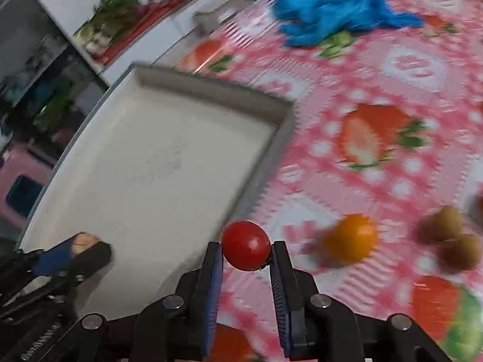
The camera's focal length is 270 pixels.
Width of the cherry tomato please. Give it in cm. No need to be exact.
Approximately 2 cm.
